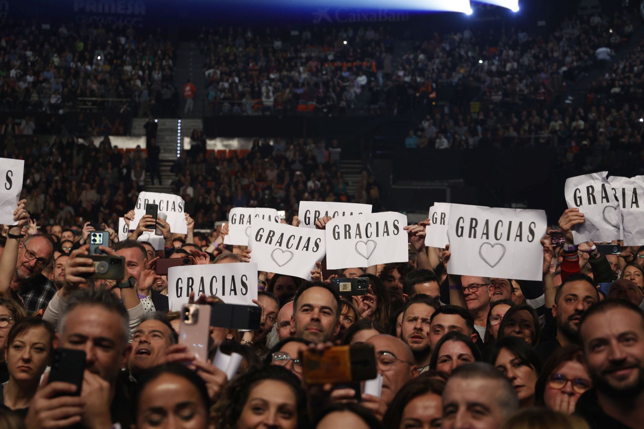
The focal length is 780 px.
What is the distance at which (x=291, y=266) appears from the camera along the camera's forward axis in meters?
6.84

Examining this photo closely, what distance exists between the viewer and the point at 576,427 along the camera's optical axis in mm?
2789

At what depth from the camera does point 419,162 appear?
816 inches

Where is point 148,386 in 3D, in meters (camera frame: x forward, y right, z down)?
(2.92, -0.65, 0.65)

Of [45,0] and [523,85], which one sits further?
[45,0]

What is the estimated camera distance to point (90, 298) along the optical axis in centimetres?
323

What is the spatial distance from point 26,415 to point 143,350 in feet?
3.85

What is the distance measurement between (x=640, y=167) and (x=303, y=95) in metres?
10.4

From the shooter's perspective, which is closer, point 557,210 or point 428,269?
point 428,269

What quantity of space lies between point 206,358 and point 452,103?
70.1 feet

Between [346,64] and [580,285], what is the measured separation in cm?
2389

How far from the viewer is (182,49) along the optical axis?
100.0 ft

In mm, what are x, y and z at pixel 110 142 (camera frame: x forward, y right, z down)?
(22219, -6047, -2054)

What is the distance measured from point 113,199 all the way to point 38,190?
176cm

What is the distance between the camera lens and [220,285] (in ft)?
17.4

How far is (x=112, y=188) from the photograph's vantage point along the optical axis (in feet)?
65.2

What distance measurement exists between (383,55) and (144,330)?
25711 millimetres

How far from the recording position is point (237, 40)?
99.6ft

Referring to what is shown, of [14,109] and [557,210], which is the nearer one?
[557,210]

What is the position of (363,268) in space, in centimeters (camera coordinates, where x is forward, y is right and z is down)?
(773, 41, 54)

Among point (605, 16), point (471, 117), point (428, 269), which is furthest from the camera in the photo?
point (605, 16)

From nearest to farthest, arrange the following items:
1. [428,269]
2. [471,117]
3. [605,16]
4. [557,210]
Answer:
[428,269] → [557,210] → [471,117] → [605,16]

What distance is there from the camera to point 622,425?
3.05 m
